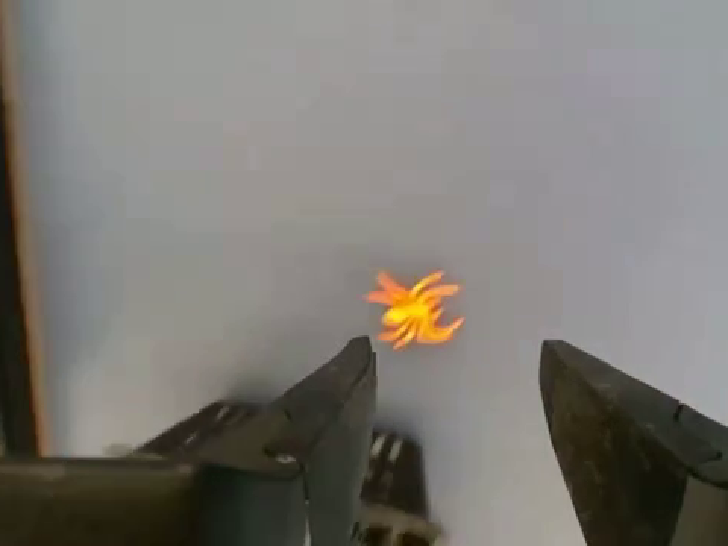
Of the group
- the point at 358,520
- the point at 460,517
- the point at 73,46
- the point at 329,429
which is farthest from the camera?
the point at 460,517

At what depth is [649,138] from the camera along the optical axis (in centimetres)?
13.8

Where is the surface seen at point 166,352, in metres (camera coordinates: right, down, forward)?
(-0.082, 0.033, 0.210)

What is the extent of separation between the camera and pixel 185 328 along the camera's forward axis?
203mm

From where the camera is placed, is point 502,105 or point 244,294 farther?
point 244,294

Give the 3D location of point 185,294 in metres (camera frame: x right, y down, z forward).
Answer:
(-0.069, 0.009, 0.197)

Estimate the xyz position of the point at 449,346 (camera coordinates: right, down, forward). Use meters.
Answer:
(0.032, 0.027, 0.178)

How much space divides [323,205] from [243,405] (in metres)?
0.094

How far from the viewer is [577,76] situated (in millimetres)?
137

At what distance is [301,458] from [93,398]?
0.208m

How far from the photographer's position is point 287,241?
17.8cm

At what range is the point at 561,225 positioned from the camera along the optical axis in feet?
0.502

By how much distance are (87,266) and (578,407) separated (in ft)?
0.635

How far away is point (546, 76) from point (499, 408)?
0.117 metres

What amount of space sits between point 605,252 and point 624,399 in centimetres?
9.5

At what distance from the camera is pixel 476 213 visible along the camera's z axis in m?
0.158

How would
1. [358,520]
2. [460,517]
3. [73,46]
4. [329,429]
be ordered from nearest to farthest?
[329,429] < [358,520] < [73,46] < [460,517]

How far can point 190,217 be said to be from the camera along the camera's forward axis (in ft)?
0.603

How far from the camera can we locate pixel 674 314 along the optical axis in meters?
0.154

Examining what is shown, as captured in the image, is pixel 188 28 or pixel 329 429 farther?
pixel 188 28

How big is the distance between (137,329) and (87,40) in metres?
0.109

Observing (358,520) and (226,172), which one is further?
(226,172)

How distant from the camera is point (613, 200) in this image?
0.146m
